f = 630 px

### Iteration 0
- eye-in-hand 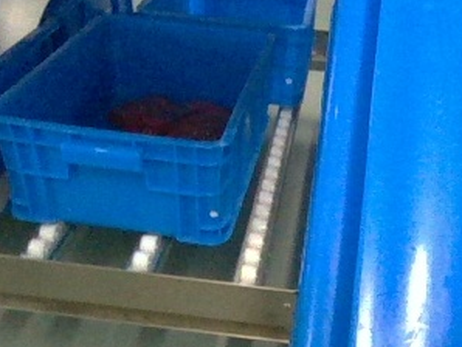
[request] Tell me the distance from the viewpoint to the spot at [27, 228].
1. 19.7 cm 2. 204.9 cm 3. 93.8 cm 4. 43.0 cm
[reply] 3

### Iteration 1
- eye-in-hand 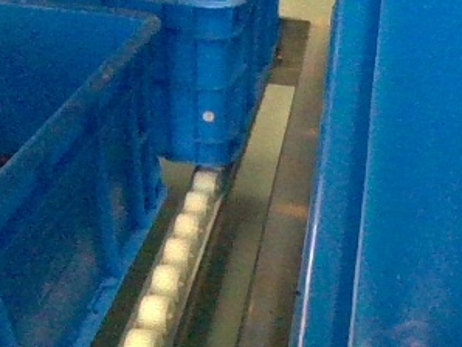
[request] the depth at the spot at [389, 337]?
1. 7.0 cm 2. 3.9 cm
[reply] 1
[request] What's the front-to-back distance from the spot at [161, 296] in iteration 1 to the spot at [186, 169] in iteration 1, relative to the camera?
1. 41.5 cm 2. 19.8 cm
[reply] 2
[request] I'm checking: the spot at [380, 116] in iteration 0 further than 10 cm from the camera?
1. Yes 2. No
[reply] 2
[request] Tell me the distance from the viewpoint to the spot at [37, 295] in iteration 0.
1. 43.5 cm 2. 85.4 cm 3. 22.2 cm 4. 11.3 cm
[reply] 2
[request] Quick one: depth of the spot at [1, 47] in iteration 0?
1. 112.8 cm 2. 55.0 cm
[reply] 1
